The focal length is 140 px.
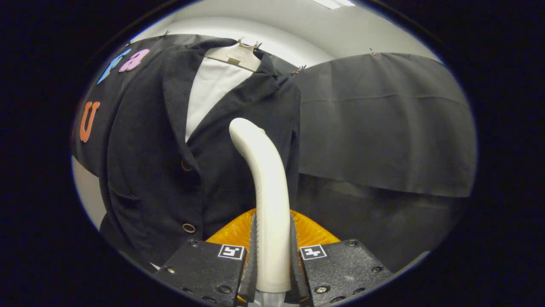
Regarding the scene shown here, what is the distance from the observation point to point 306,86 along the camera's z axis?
0.654 metres

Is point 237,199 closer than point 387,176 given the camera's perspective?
Yes

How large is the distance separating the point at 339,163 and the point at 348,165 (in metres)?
0.039

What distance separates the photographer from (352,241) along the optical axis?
0.200ft

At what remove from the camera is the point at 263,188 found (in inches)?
4.57

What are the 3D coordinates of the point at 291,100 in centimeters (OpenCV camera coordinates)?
(3.4, -14.3, 28.5)

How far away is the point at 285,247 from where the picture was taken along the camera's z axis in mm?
82

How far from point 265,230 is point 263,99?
23.3 centimetres

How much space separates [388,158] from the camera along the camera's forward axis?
0.318 metres

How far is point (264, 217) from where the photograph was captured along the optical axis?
100 mm

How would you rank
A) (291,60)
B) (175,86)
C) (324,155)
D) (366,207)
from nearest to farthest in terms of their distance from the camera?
1. (175,86)
2. (366,207)
3. (324,155)
4. (291,60)

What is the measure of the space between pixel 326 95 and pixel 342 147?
0.970 feet

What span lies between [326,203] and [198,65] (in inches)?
23.70

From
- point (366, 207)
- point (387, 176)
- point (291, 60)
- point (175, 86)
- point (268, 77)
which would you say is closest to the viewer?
point (175, 86)

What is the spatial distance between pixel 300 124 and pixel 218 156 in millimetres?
503

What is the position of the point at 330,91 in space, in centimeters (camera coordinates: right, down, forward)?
(24.6, -33.8, 52.7)

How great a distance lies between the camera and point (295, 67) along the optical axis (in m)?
0.819

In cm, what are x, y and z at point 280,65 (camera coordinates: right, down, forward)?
(3.0, -72.6, 76.3)

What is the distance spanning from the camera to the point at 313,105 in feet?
1.925

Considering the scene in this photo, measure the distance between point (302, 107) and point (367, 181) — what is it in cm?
49.1

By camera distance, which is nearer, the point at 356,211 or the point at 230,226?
the point at 230,226

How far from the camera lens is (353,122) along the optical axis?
0.431 metres
